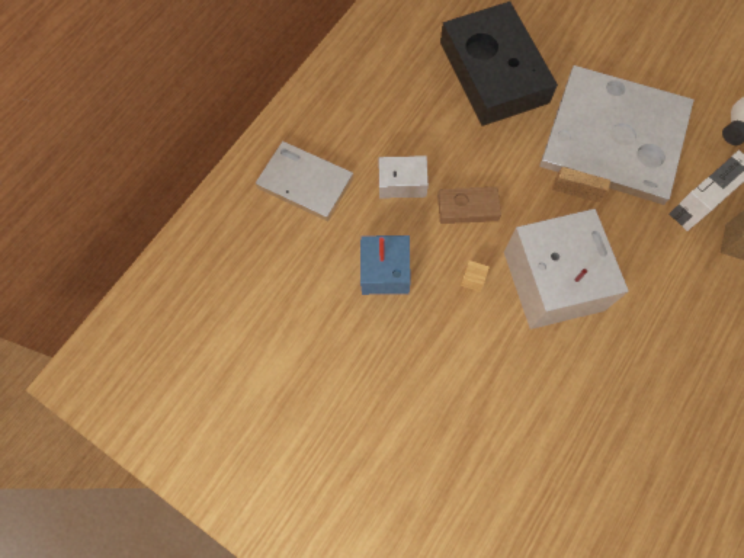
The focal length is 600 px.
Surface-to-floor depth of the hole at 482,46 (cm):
1.6
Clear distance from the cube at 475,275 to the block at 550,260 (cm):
3.0
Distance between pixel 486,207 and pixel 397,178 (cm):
11.9
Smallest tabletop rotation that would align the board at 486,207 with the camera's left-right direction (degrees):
2
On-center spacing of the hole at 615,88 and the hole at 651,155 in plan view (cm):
11.1
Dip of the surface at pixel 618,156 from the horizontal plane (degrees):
0
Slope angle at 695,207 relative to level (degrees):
89
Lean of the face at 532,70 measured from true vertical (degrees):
90
